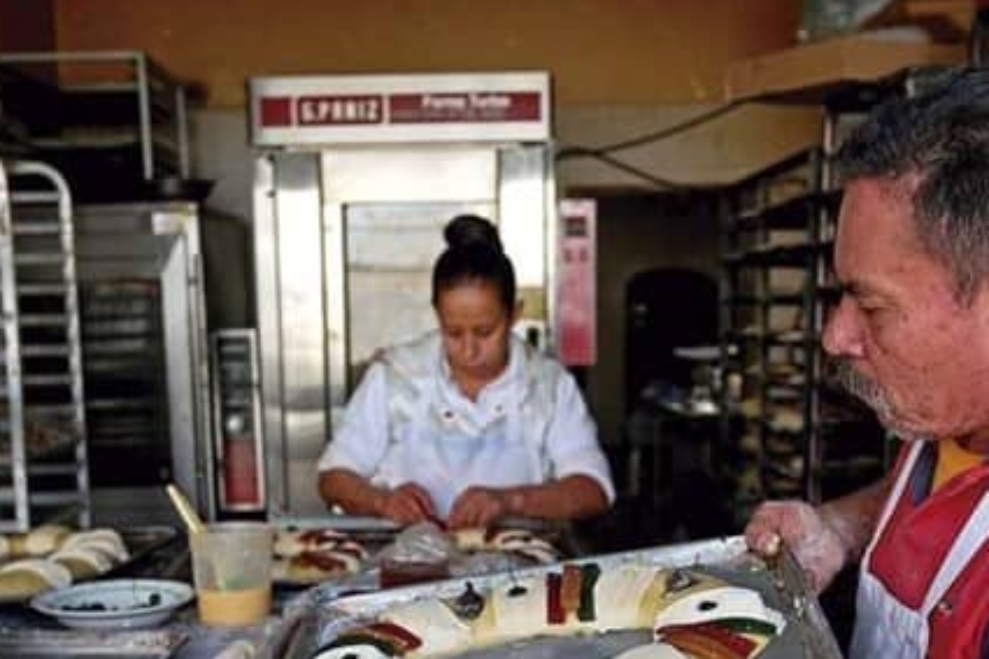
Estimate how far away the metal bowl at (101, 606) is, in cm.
233.2
